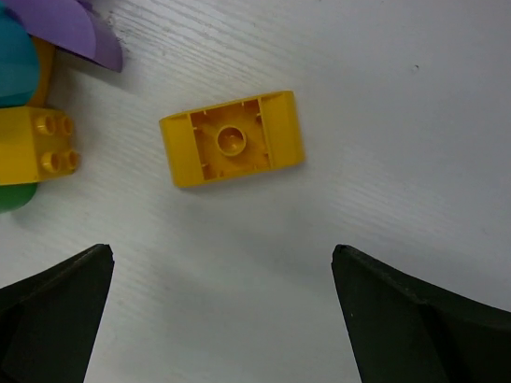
Which side of the gripper, right or left, faces toward the yellow brick at (29,137) in the camera image?
left
Measuring x from the photo's centre, increasing to the right, is the yellow brick at (29,137)'s horizontal error positive or negative?
negative
